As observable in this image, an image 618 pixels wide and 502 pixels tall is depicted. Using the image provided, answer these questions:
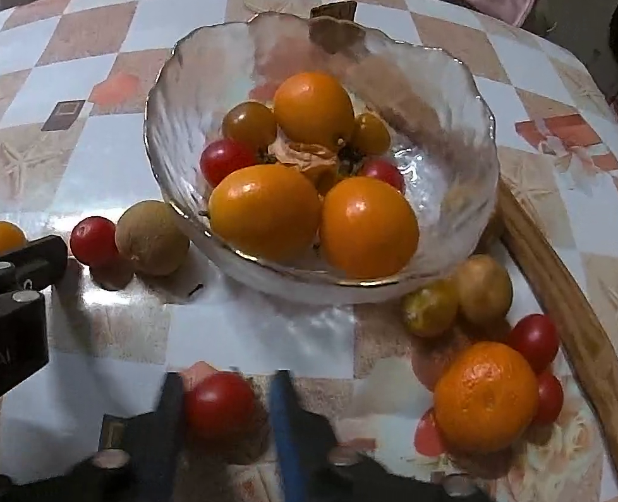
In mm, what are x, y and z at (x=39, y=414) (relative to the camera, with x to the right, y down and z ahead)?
(-95, 59, 106)

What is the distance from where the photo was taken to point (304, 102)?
0.481ft

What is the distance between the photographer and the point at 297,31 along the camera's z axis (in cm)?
15.3

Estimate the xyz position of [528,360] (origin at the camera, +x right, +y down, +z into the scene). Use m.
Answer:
(0.085, 0.037, 0.126)

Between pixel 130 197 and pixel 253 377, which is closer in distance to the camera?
pixel 253 377

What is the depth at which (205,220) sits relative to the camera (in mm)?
128

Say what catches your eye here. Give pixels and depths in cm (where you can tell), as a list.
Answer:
- red cherry tomato (94, 241): 12.5 cm
- tan round fruit (152, 238): 12.3 cm
- curved wooden strip (576, 335)
- small tan fruit (484, 289): 12.9 cm
- mandarin (485, 397): 10.6 cm
- greenish-yellow tomato (429, 306): 12.8 cm

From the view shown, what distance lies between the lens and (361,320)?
0.461 ft

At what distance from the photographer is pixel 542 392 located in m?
0.120

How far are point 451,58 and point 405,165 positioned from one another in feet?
0.172

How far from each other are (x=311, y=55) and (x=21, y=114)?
0.168 metres

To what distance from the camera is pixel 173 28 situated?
0.215m

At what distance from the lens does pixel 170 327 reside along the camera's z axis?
0.426 ft

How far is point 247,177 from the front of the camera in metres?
0.122

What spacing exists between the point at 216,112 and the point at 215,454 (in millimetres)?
130

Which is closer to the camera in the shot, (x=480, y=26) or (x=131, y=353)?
(x=131, y=353)

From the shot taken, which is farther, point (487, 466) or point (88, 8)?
point (88, 8)

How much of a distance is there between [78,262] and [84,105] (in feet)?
0.333
